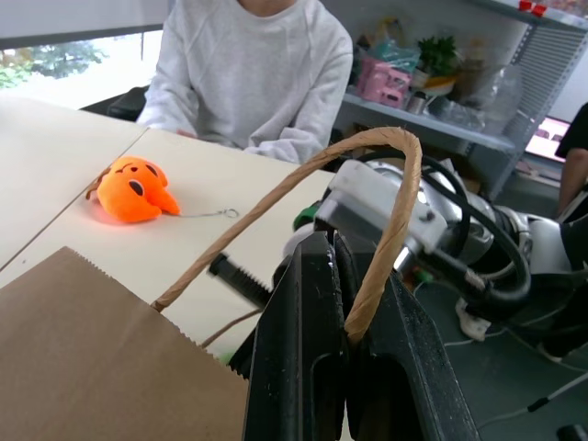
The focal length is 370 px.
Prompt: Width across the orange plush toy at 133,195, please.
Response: approx. 3.1 in

